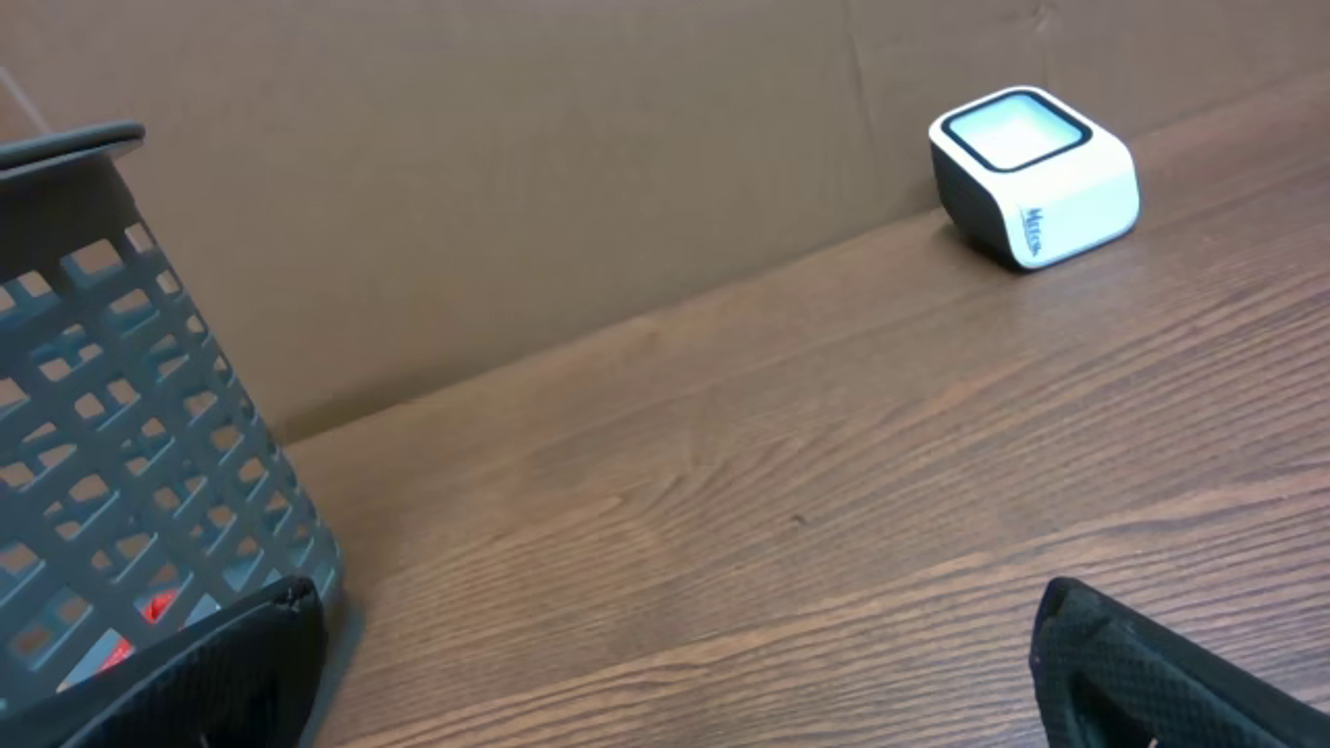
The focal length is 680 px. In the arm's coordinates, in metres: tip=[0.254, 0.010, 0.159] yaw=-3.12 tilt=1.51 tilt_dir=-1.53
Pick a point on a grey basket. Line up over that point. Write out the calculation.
Grey basket: at (158, 518)
Where the gripper would land: below the picture
Gap right in the picture ~ -0.227 m
Gap up in the picture ~ 0.138 m
Picture right, in the arm's axes = (cos(yaw), sin(yaw)) = (cos(-3.12), sin(-3.12)) = (-1.000, -0.022)
Picture up, in the arm's axes = (-sin(yaw), cos(yaw)) = (0.022, -1.000)
Move = gap right * picture right + gap up * picture up = -0.227 * (-1.000, -0.022) + 0.138 * (0.022, -1.000) = (0.230, -0.133) m
Target = tip + move = (0.254, 0.010) + (0.230, -0.133) = (0.484, -0.123) m
Length of the move = sqrt(0.230**2 + (-0.133)**2) = 0.266 m
Lined up already (within 0.02 m)? 0.266 >= 0.02, so no
